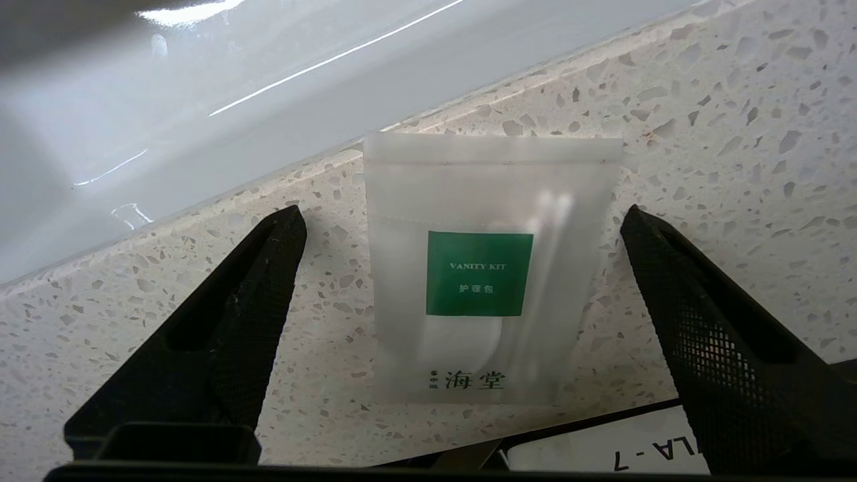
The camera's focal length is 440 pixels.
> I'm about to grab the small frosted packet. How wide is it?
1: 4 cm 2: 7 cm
2
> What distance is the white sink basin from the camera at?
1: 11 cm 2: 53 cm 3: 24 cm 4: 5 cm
3
